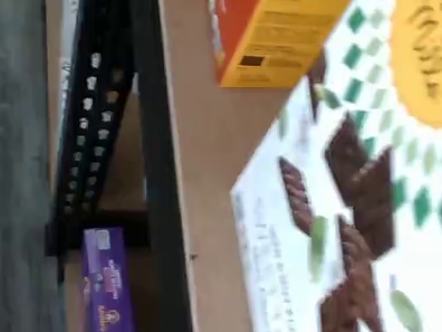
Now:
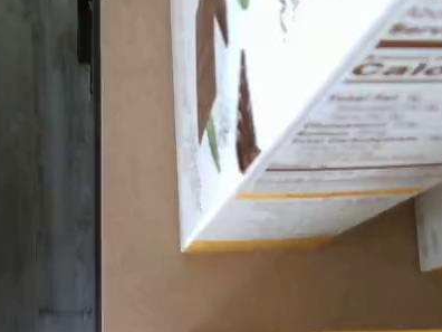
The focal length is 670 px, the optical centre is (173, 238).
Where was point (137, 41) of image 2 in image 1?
[222, 295]
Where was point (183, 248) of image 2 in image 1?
out of view
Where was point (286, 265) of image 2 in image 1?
out of view
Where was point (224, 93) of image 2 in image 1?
out of view
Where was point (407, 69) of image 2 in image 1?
out of view
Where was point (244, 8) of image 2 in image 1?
out of view
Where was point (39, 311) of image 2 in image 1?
out of view
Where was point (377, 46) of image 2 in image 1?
out of view
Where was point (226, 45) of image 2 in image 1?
out of view
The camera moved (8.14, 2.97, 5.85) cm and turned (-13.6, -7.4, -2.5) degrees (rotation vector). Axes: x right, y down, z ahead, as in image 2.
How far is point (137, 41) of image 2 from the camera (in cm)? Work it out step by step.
Same point in image 1: (222, 295)
Lens distortion: small
Without the rotation = (222, 295) rotated by (13.6, 7.4, 2.5) degrees = (312, 139)
Shift in x = 312 - 137 = 175 px
Pixels from centre = 312 - 173 = 139 px
Depth = (focal length * move right - pixels from centre * move ahead) / shift = (670 * 8.14 - 139 * 5.85) / 175 = (5453.8 - 813.15) / 175 = 4640.65 / 175 = 26.5 cm
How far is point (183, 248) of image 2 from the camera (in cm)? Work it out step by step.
Same point in image 1: out of view, so can't triangulate
Depth ≈ 25.1 cm
